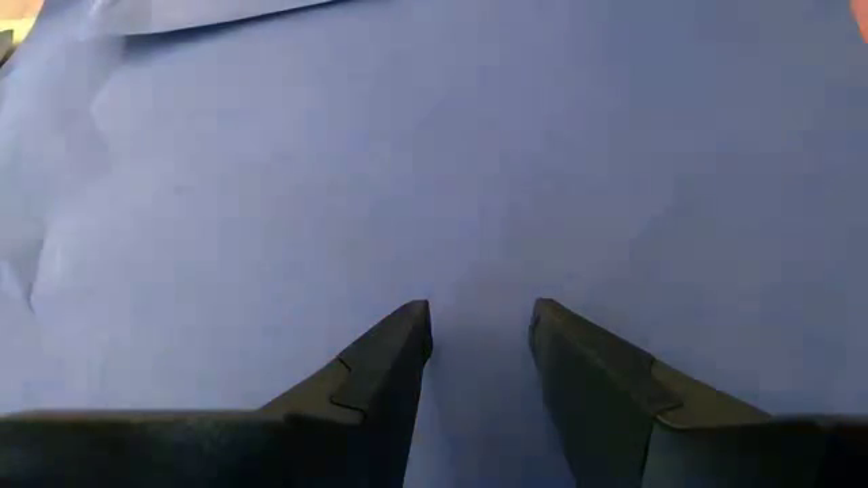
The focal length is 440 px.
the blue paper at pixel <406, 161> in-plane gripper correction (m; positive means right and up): [-0.020, +0.033]
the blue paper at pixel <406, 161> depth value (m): 0.138
